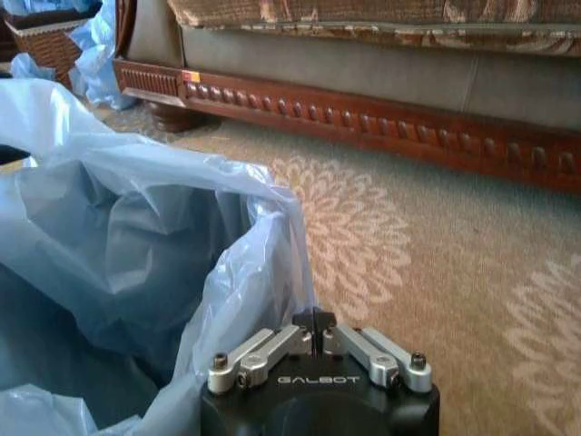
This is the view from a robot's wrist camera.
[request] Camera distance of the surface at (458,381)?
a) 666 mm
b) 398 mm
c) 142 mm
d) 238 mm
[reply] b)
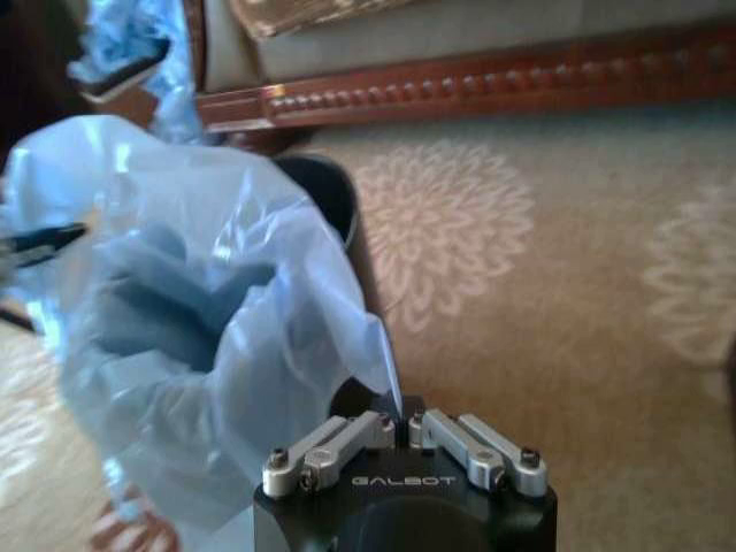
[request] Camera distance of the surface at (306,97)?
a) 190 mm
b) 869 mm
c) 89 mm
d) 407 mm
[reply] b)
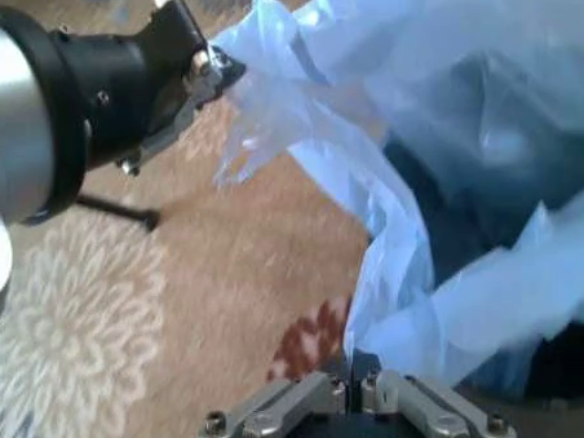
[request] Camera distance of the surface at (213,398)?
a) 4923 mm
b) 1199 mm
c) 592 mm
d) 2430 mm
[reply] c)
